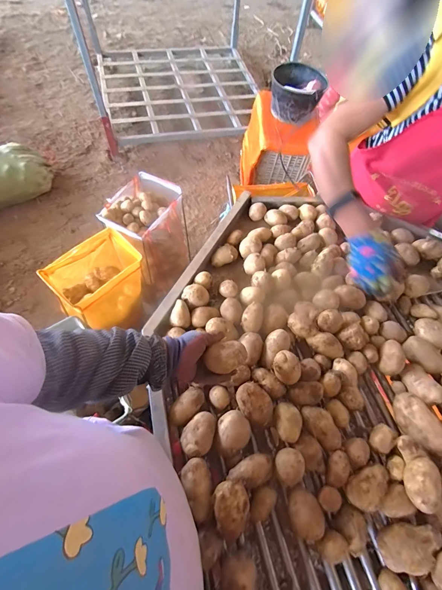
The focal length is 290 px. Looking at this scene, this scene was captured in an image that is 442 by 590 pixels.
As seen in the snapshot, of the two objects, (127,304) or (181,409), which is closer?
(181,409)

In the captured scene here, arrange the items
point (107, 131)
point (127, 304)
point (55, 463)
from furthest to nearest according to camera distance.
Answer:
point (107, 131) → point (127, 304) → point (55, 463)

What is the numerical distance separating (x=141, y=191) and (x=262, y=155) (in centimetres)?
76.7

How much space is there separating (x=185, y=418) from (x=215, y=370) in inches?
5.13

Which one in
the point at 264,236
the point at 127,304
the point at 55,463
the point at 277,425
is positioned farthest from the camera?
the point at 127,304

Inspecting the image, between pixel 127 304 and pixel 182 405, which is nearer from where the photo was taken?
pixel 182 405

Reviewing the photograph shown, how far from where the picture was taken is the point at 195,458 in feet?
1.690

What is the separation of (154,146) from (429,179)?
1.946 metres

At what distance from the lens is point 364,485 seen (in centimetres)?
51.8

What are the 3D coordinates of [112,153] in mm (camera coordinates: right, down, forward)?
(-791, -1032, 2124)

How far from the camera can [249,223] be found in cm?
91.2

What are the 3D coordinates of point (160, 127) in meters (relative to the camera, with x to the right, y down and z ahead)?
(-0.464, -1.279, 2.224)

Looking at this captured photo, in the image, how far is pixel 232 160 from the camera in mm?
2278

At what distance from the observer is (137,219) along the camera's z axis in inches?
43.52

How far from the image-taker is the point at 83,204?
1936 mm

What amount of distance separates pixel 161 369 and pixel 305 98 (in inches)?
63.68

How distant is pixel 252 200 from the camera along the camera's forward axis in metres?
0.942

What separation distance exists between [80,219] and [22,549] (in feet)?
6.467

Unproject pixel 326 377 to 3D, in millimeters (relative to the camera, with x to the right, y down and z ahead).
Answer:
(224, 176, 621)

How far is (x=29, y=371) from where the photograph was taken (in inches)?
12.54

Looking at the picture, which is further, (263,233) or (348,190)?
(263,233)

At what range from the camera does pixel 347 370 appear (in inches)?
25.12

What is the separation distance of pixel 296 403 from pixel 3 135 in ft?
9.167
